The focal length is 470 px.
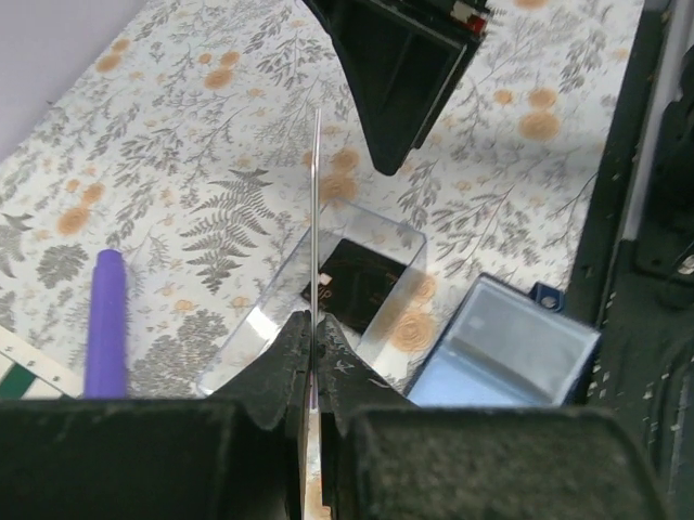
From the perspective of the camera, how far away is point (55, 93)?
654mm

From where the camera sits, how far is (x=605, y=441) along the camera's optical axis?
3.3 cm

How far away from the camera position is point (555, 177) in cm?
46.1

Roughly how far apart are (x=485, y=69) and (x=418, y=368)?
363mm

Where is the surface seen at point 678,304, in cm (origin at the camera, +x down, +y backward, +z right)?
(3.6, -37.8, 26.0)

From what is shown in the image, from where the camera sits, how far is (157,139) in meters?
0.577

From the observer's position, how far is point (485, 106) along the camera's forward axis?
0.520 metres

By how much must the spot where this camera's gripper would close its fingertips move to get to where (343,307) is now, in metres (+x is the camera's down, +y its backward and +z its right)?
(0.022, -0.267, 0.007)

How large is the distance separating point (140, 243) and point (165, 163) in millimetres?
114

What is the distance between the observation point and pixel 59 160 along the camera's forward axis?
1.929 ft

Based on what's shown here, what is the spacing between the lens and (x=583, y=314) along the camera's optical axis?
393mm

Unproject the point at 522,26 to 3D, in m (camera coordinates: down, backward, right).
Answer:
(-0.282, -0.575, 0.211)

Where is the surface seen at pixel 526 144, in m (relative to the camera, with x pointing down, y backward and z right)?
(-0.117, -0.485, 0.182)

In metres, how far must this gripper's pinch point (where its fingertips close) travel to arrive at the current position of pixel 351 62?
0.154

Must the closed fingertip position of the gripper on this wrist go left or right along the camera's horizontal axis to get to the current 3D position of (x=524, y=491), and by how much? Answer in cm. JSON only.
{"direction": "right", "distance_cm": 2.3}

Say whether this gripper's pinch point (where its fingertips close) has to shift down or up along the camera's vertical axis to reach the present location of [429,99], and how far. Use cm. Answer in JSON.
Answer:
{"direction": "up", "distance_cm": 10.1}

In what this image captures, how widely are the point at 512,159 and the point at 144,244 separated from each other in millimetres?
396

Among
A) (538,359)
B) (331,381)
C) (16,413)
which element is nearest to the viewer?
(16,413)

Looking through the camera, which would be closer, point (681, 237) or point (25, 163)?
point (681, 237)

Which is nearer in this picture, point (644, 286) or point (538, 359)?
point (538, 359)

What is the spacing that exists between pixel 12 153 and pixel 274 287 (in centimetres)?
45.8

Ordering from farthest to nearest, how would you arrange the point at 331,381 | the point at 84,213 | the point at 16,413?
the point at 84,213 → the point at 331,381 → the point at 16,413

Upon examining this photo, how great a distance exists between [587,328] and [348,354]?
30.8 cm

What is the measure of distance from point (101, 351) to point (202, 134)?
295 mm

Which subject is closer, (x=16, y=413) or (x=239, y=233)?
(x=16, y=413)

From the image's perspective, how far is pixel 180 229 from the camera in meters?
0.499

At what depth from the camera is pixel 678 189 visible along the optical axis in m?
0.401
